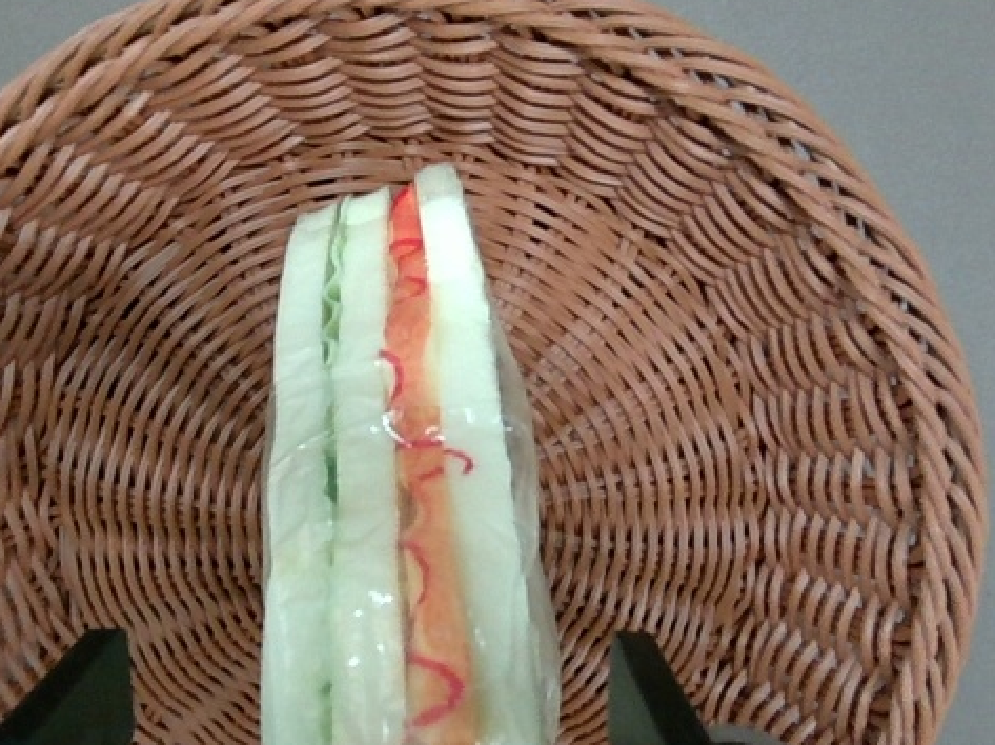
<question>Fingertips: closer than 30 cm to the basket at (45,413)? (Y/N)</question>
<answer>Y</answer>
